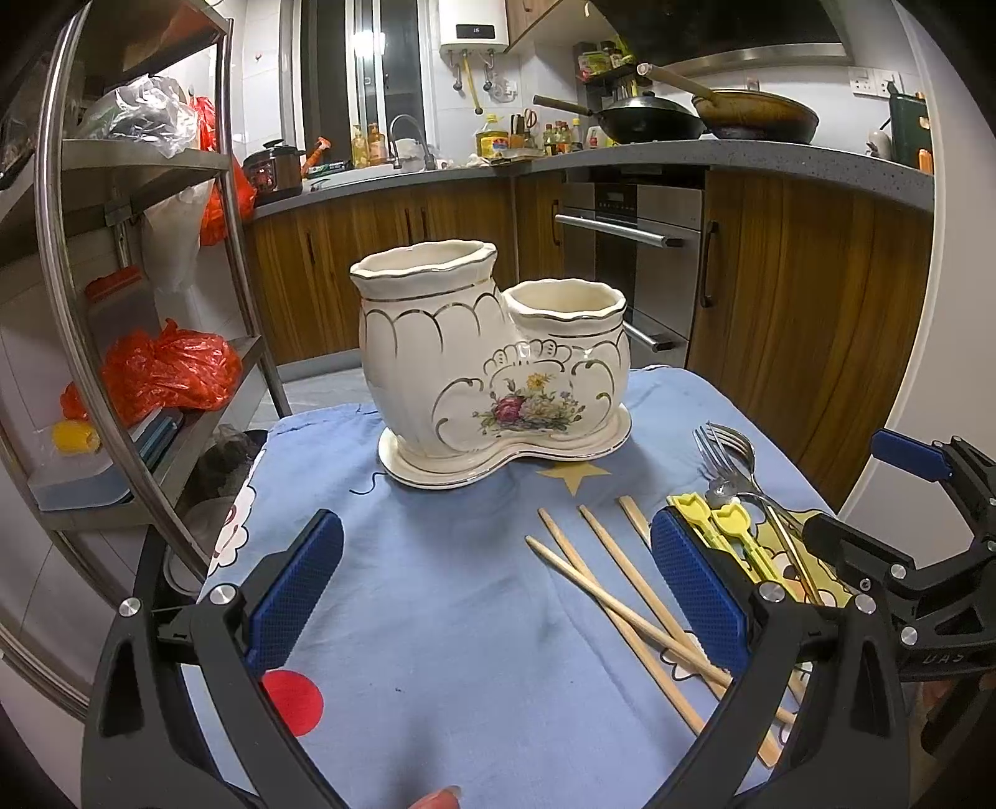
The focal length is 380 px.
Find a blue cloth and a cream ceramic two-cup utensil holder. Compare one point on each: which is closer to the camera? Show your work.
Blue cloth: at (449, 598), depth ≈ 18.6 cm
Cream ceramic two-cup utensil holder: at (492, 368), depth ≈ 20.9 cm
Compare the depths: 18.6 < 20.9
Closer to the camera: blue cloth
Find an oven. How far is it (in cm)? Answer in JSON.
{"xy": [629, 262], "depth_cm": 77.7}
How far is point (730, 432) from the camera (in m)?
0.257
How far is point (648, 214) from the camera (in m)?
0.661
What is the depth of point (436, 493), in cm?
25.2
